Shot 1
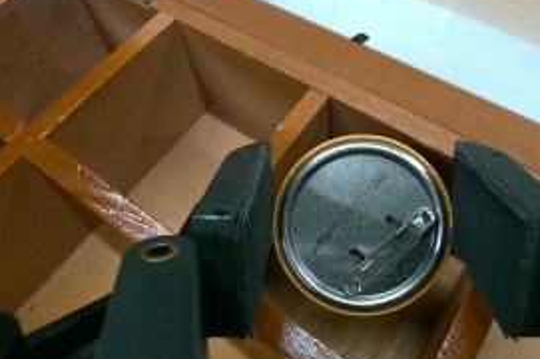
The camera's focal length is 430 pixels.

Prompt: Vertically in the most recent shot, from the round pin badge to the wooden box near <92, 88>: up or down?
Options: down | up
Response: up

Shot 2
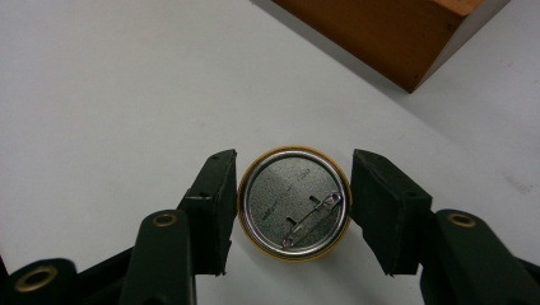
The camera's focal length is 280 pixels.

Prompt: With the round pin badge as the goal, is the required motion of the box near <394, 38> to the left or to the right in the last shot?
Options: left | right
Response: left

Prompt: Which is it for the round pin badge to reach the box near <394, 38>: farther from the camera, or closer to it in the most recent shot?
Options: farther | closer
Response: farther

